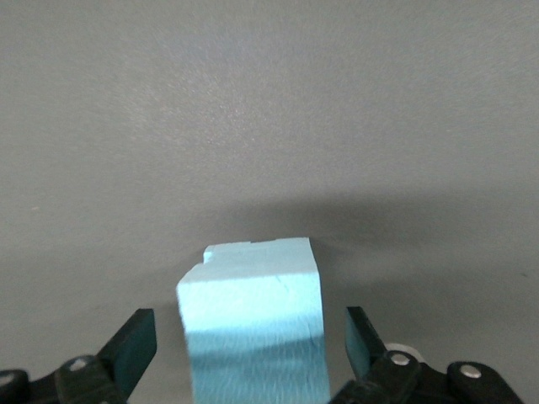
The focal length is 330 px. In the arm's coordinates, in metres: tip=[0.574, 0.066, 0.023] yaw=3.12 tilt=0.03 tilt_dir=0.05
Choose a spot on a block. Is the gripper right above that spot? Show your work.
Block: at (249, 302)
Spot straight below the gripper: (251, 328)
Offset right in the image: about 0.003 m
Offset up in the image: about 0.028 m
Image right, in the arm's axes = (cos(yaw), sin(yaw)) = (cos(3.12), sin(3.12)) = (-1.000, 0.022)
Image up, in the arm's axes = (-sin(yaw), cos(yaw)) = (-0.022, -1.000)
Move = offset right * image right + offset up * image up = 0.003 * (-1.000, 0.022) + 0.028 * (-0.022, -1.000) = (-0.004, -0.028) m
Goal = tip + move = (0.574, 0.066) + (-0.004, -0.028) = (0.570, 0.038) m
Distance to move = sqrt((-0.004)^2 + (-0.028)^2) = 0.028 m
Lined up (within 0.02 m)? 0.028 >= 0.02, so no
